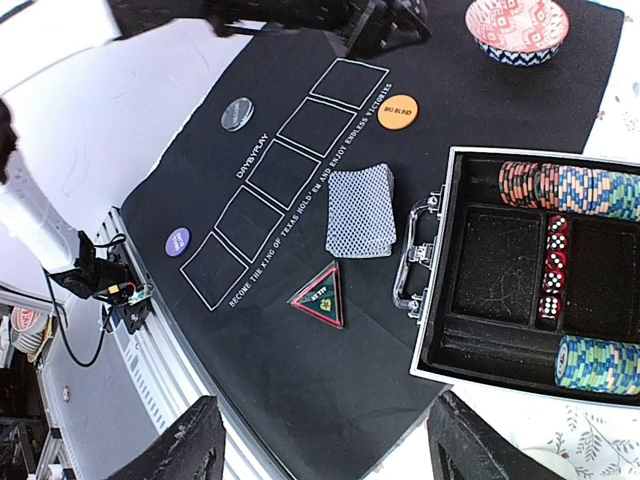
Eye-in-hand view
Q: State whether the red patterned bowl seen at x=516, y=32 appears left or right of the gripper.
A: Confirmed: right.
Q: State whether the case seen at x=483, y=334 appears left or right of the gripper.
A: Confirmed: right.
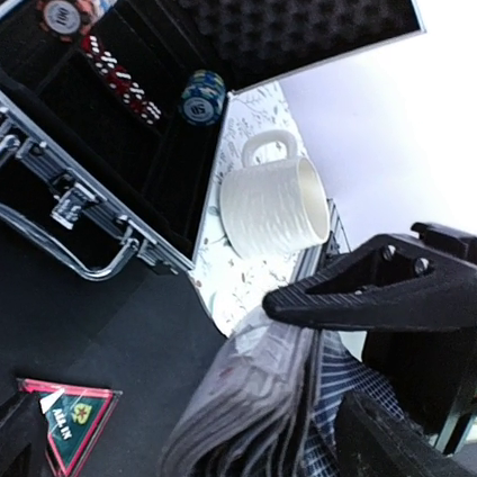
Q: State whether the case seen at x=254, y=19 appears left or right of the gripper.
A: Confirmed: right.
